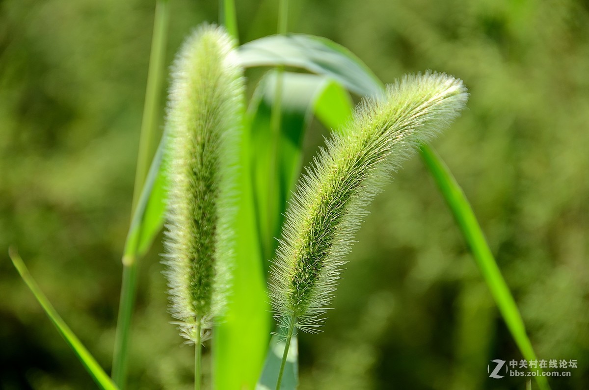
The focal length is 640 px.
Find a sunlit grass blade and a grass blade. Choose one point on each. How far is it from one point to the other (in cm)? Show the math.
Sunlit grass blade: at (312, 60), depth ≈ 15.7 cm
Grass blade: at (286, 145), depth ≈ 16.1 cm
Difference in the image plane ≈ 2.2 cm
Depth difference = 16.1 − 15.7 = 0.4 cm
Distance = √(difference in the image plane² + depth difference²) = √(2.2² + 0.4²) = 2.2 cm
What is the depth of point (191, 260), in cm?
12.9
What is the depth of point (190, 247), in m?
0.130
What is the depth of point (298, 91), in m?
0.161
